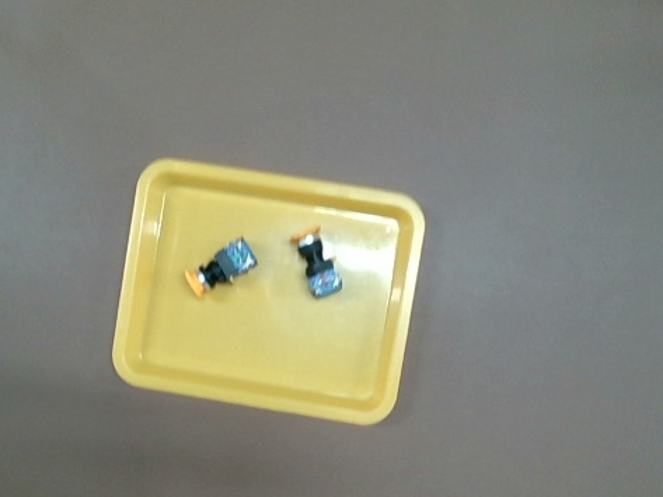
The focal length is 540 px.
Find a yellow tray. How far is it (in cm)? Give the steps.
Location: (258, 343)
Edges: (125, 266), (410, 314)
Apparent size = sqrt((410 - 125)**2 + (314 - 266)**2) = 289 px
Physical size ~ 33.1 cm
Depth = focal length * physical size / apparent size = 540 * 33.1 / 289 = 61.8 cm
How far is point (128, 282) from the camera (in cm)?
62.7
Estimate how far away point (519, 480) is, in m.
0.636
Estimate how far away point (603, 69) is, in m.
0.617
